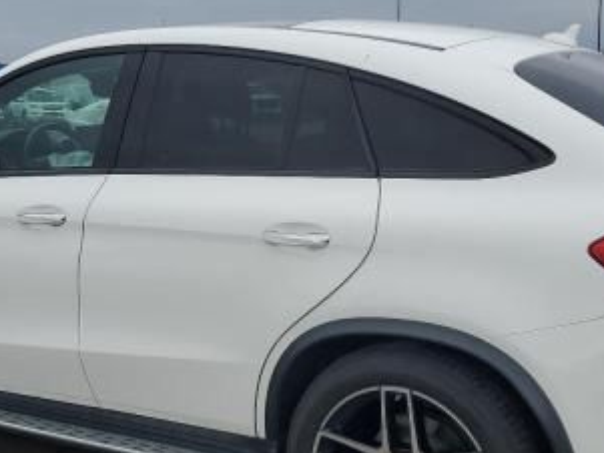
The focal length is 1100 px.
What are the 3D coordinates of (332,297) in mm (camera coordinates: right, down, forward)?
(87, 207, 3178)

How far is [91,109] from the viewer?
3979 millimetres

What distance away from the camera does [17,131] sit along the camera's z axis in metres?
4.19

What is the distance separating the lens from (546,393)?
2.87 meters

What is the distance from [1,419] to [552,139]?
2289 millimetres

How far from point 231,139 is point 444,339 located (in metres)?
1.03

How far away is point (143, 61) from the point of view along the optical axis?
387 centimetres

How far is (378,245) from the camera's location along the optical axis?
10.2 feet

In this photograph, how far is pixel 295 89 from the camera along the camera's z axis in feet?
11.5

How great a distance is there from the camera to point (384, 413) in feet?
10.4

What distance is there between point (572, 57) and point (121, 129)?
155cm

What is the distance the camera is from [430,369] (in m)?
3.03

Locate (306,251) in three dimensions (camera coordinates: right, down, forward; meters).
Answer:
(0.01, 0.07, 3.23)

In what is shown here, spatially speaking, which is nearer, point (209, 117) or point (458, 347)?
point (458, 347)

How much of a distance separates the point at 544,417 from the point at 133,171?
5.38 ft

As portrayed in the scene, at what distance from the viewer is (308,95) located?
11.3 ft

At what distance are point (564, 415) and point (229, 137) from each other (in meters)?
1.41

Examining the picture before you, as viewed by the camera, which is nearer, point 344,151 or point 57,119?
point 344,151

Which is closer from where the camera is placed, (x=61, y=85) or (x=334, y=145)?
(x=334, y=145)

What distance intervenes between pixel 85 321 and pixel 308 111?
1066 mm

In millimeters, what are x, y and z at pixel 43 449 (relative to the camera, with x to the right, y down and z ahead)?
(-1110, 958, 4666)
